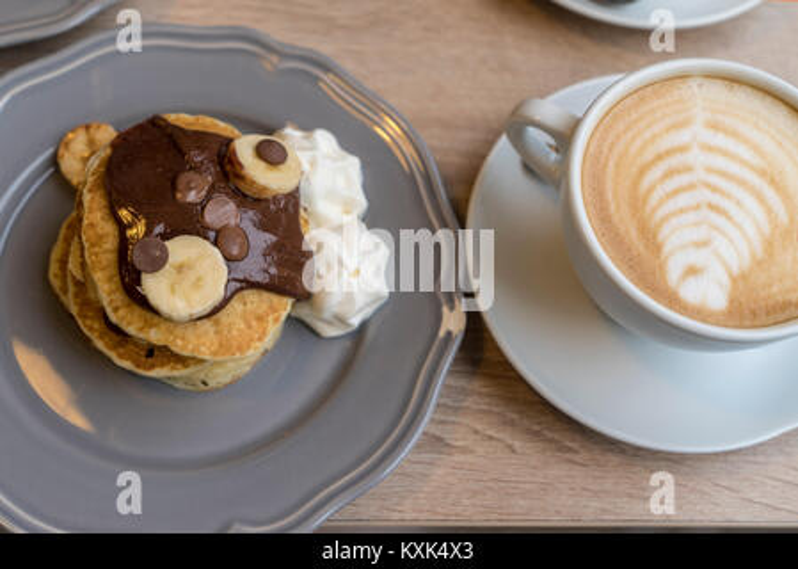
[request] the chocolate spread how wide
Give it in centimetres.
[reply] 7 centimeters
[request] Can you estimate how wide the banana slice at pixel (187, 280) actually is, in centimetres?
[reply] 3 centimeters
[request] Does a 20 centimeters opening suffice to grasp the pancake at pixel (151, 328) across its width? Write 1 for yes and 0 for no.
[reply] 1
[request] Estimate the physical length of the whipped cream at pixel (336, 237) from the picture. Give it in centimetres.
[reply] 9 centimeters
[request] Estimate the cup handle's real width, not how big it looks in the image. Give it in centimetres.
[reply] 3 centimeters
[request] Would you say the stack of pancakes is wider than 6 centimeters? Write 1 for yes and 0 for no.
[reply] 1
